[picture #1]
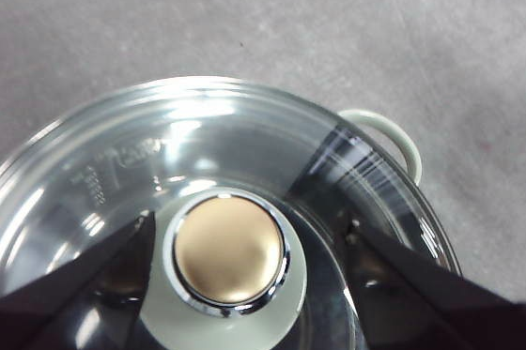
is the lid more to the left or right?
left

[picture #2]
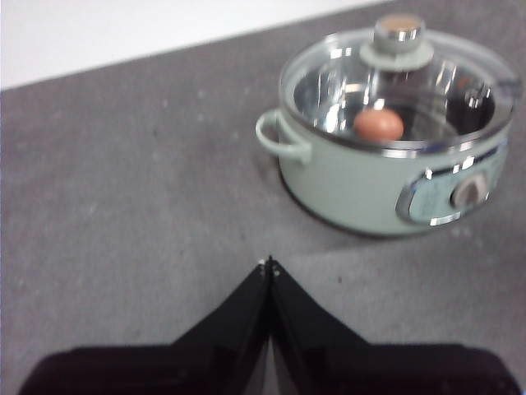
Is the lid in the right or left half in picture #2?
right

